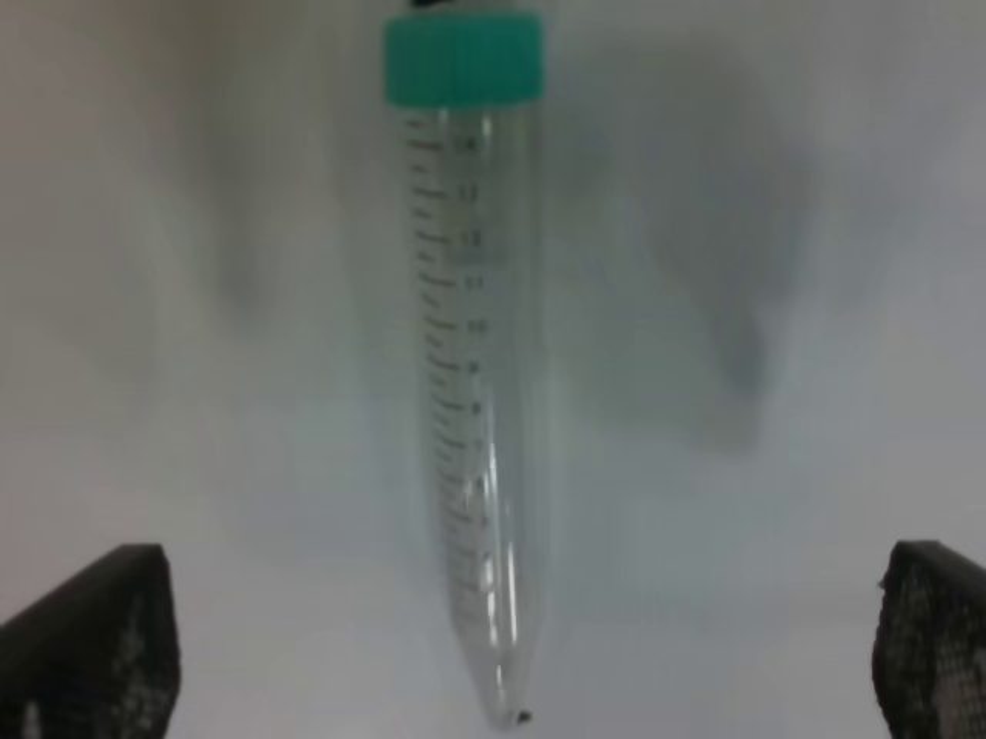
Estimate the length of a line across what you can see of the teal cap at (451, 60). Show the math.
Actual span: about 2.3 cm
Edge pixels: (385, 62), (540, 58)
Span in the image = sqrt((540 - 385)^2 + (62 - 58)^2) = 155 px
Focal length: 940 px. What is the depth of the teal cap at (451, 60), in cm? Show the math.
Depth = focal length * actual span / span in the image = 940 * 2.3 / 155 = 13.9 cm
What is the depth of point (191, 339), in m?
0.158
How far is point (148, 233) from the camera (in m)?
0.152
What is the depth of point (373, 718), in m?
0.183
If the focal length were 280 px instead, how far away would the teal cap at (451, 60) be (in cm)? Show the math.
Depth = focal length * actual span / span in the image = 280 * 2.3 / 155 = 4.2 cm
